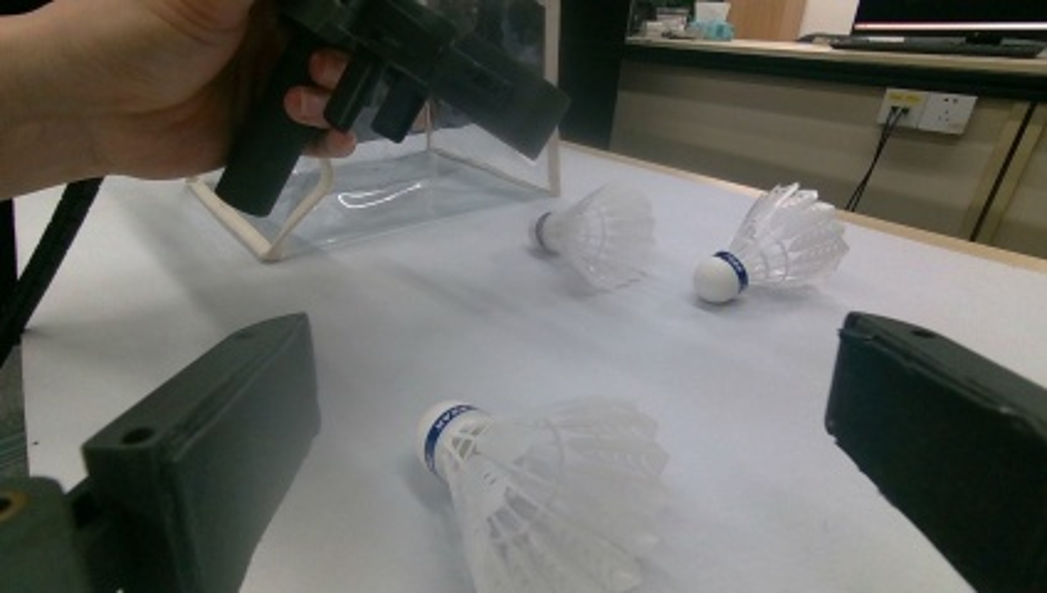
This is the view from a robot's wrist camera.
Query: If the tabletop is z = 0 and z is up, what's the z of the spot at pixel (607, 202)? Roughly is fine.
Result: 4cm
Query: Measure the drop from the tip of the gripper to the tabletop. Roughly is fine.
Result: 8cm
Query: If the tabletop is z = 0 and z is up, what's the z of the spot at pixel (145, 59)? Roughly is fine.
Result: 13cm
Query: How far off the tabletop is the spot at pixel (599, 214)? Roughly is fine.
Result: 3cm
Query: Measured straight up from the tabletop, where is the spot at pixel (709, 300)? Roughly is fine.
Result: 0cm
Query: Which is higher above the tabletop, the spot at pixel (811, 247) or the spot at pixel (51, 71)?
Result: the spot at pixel (51, 71)
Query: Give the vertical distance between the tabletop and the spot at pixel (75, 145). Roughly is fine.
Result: 9cm
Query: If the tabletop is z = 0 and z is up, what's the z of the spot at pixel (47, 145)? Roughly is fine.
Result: 10cm
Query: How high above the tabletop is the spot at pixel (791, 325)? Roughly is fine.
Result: 0cm
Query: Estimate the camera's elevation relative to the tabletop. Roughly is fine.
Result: 15cm
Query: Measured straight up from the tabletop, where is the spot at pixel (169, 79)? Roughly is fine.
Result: 12cm
